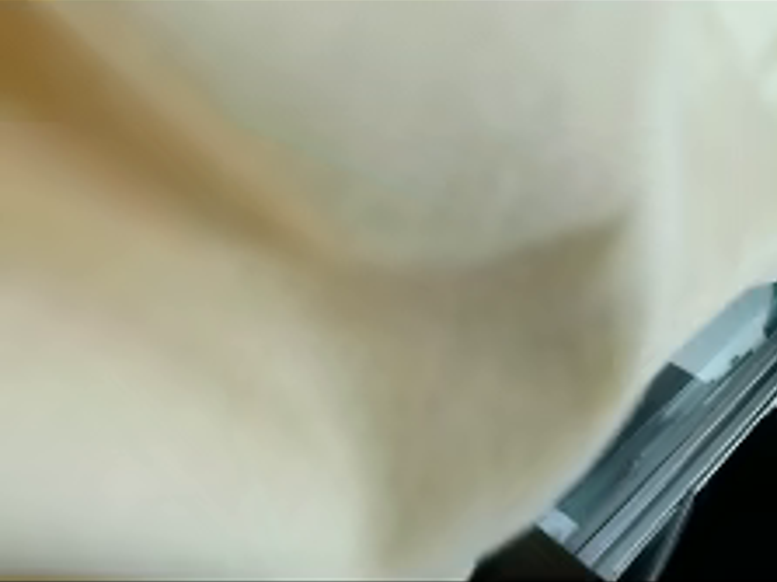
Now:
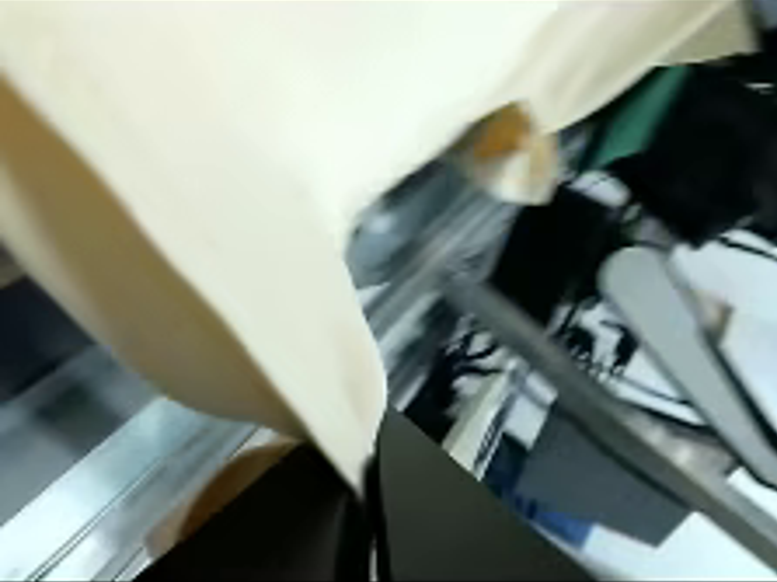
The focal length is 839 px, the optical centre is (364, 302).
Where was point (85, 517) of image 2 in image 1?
out of view
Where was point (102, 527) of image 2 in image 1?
out of view
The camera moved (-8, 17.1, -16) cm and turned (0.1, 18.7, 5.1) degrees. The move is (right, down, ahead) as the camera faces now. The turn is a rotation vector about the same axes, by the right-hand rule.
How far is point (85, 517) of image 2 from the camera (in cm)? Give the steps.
Match in image 1: out of view, so can't triangulate
Depth by eye ≈ 32.3 cm
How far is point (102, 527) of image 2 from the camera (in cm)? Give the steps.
Match in image 1: out of view, so can't triangulate
Depth by eye ≈ 34.0 cm
